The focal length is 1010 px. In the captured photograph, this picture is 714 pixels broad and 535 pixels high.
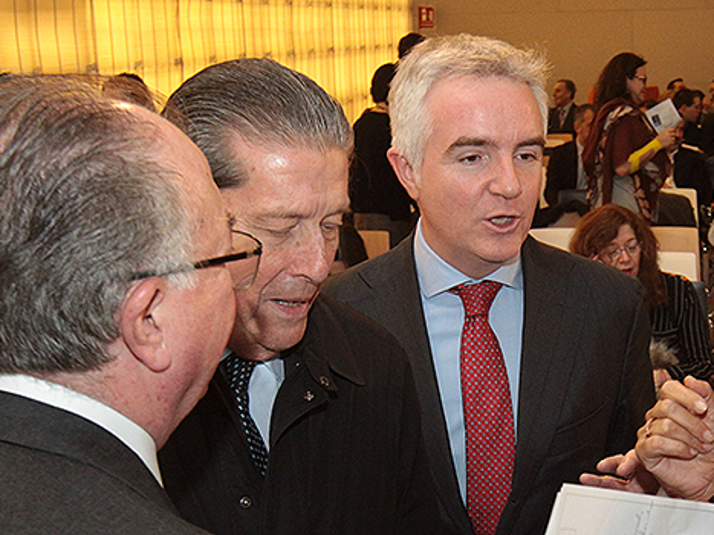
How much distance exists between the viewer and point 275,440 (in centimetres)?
137

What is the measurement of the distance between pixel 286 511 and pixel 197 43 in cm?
624

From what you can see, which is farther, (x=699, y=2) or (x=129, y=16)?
(x=699, y=2)

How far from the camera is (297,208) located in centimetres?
141

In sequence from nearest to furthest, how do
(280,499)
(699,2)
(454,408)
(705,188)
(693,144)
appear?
(280,499) < (454,408) < (705,188) < (693,144) < (699,2)

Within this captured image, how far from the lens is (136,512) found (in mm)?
866

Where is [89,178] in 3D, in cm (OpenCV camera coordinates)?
(-23, -8, 90)

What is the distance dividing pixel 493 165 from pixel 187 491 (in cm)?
88

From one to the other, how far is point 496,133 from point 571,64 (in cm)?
1374

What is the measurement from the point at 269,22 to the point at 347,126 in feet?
23.8

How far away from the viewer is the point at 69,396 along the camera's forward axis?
3.10 ft

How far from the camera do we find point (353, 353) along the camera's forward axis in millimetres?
1584

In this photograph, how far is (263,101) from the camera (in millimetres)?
1444

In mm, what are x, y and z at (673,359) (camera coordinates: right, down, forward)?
(1219, 358, 3782)

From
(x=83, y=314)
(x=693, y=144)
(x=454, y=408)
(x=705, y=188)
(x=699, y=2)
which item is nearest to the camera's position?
(x=83, y=314)

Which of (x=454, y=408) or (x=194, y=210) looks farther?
(x=454, y=408)

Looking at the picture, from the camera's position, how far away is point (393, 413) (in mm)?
1585

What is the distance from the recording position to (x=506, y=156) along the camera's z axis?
191 cm

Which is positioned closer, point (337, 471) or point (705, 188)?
point (337, 471)

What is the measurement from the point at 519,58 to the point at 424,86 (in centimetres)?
19

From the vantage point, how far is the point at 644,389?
2.00 meters

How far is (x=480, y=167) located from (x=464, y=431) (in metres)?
0.50

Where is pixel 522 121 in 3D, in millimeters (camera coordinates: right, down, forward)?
(314, -278, 1895)
